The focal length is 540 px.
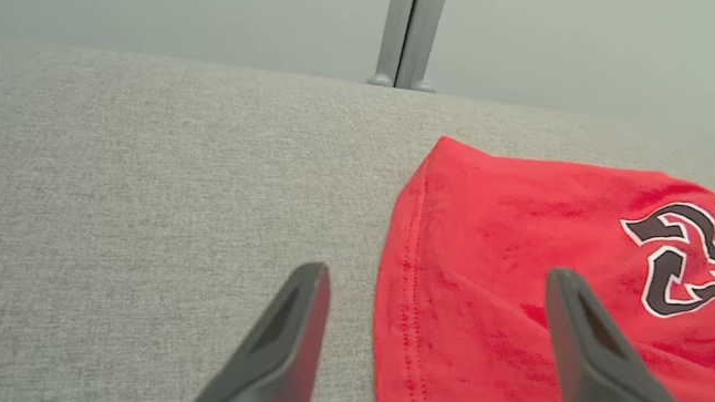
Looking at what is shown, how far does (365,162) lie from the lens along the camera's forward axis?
1.053 feet

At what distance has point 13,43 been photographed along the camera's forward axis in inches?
15.11

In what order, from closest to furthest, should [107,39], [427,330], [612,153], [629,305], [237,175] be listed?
[427,330] → [629,305] → [237,175] → [612,153] → [107,39]

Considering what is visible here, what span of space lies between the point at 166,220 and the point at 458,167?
0.480 feet

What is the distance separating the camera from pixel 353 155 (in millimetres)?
325

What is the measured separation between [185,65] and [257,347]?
35.7 cm

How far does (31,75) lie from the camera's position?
13.35 inches

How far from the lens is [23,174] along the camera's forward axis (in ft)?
0.836

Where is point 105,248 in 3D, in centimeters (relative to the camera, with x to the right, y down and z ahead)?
(-10.0, 1.9, 22.6)

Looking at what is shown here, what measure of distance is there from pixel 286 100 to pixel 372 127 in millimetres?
62

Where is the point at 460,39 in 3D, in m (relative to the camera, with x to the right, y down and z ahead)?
(0.154, -0.236, 0.807)

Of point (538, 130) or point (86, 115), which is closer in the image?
point (86, 115)

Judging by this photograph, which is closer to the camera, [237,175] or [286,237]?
[286,237]

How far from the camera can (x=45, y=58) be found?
14.52 inches

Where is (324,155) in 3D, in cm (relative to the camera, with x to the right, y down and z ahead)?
(-1.8, -2.6, 31.8)

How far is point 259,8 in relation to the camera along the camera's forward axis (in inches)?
28.96

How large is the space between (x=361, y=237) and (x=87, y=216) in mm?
117

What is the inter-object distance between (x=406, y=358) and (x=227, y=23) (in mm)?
637

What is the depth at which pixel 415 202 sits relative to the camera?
0.910ft

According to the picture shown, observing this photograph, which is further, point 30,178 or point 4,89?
point 4,89

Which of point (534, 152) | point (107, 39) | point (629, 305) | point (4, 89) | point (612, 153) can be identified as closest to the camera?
point (629, 305)

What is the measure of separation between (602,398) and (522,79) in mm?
843

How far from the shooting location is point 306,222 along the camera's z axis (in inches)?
10.36
